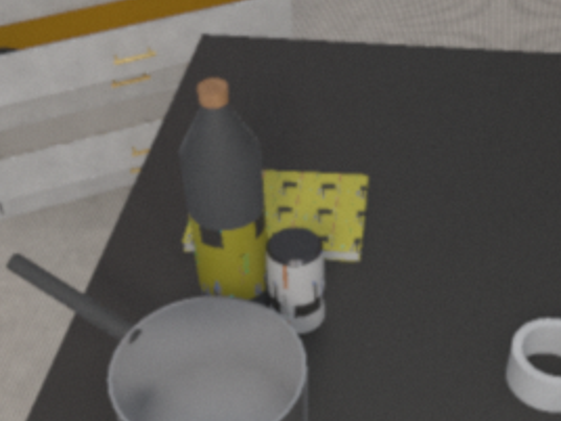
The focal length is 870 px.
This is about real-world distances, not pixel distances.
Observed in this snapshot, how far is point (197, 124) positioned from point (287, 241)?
0.577 feet

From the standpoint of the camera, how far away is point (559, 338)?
3.248ft

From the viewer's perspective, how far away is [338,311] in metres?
1.077

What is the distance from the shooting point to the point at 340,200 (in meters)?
1.215

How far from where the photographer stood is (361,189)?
48.42 inches

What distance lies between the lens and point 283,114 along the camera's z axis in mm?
1406

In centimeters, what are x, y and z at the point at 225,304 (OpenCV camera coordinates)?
(-6.1, 10.3, 95.0)

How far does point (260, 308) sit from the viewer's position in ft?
3.063

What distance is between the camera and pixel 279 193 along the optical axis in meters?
1.231

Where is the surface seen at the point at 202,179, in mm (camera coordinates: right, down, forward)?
(-82, -32, 925)

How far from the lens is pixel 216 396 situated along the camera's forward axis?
979 mm

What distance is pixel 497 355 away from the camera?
3.320 feet

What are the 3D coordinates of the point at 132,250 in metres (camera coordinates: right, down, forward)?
(-0.199, 0.054, 1.179)
